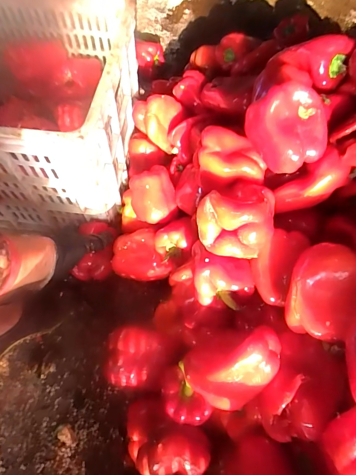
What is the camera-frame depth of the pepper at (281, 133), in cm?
39.7
